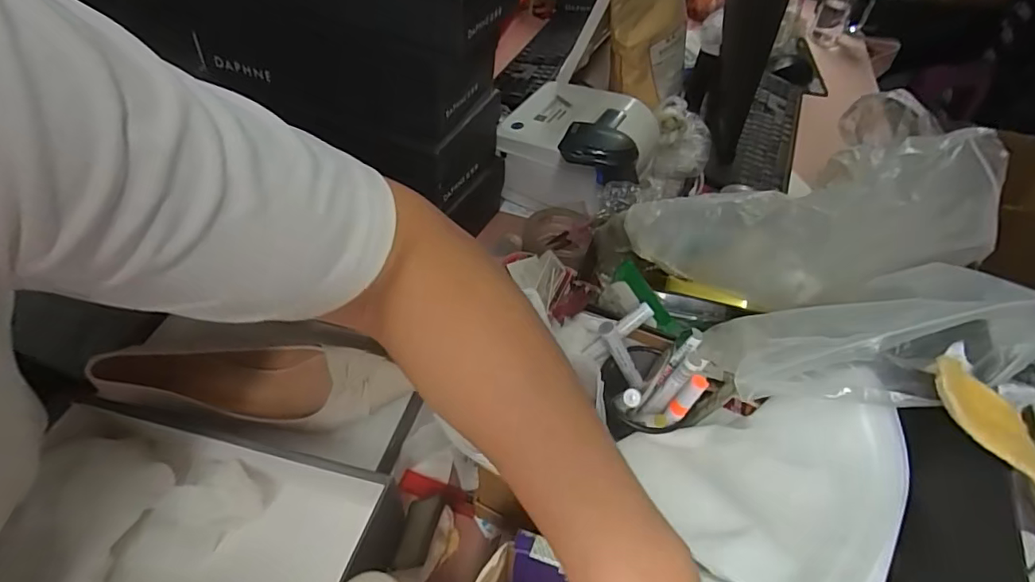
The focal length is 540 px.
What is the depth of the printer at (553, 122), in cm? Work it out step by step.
Edge pixels: (497, 137), (659, 137)
Real size across the line of sight ~ 23.5 cm
Apparent size = 659 - 497 = 162 px
Distance from the camera = focal length * real size / apparent size = 540 * 23.5 / 162 = 78.3 cm
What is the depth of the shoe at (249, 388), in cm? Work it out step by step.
Edge pixels: (93, 386), (412, 386)
Real size across the line of sight ~ 29.5 cm
Apparent size = 412 - 93 = 319 px
Distance from the camera = focal length * real size / apparent size = 540 * 29.5 / 319 = 49.9 cm
